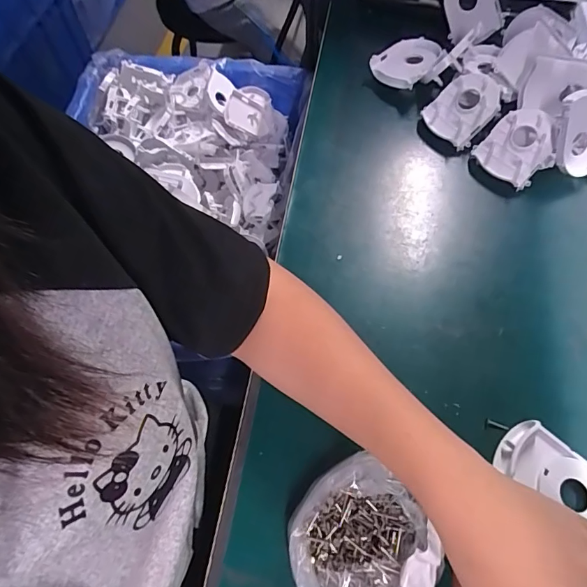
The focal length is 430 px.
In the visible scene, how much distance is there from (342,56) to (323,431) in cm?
49.1

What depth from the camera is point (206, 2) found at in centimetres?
96.3

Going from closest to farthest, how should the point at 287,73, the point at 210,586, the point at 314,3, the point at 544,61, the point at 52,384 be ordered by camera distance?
1. the point at 52,384
2. the point at 210,586
3. the point at 544,61
4. the point at 314,3
5. the point at 287,73

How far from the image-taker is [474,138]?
0.48 metres

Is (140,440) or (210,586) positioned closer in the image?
(140,440)

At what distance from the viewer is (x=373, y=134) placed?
509mm

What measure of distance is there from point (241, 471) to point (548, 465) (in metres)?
0.24

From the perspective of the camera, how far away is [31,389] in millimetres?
198

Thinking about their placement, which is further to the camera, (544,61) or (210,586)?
(544,61)

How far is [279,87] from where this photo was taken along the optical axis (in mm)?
785

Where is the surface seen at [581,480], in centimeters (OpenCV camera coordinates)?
(22.1, 14.3, 31.9)

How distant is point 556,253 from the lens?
16.57 inches

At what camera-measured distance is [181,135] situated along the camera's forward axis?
0.71 metres

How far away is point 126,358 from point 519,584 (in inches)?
9.25

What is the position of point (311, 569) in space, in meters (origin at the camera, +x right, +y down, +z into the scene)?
(0.013, 0.186, 0.289)

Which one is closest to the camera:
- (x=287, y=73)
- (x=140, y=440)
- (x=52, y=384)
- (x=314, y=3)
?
(x=52, y=384)

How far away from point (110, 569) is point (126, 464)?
0.08 meters

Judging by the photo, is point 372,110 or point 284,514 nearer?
point 284,514

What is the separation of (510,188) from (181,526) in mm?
444

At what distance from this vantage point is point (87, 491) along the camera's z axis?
23.1 centimetres

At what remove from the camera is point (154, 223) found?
0.26 meters

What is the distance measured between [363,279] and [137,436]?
0.824 ft

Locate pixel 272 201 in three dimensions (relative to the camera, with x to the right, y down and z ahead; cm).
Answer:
(-2.9, -13.5, 63.7)
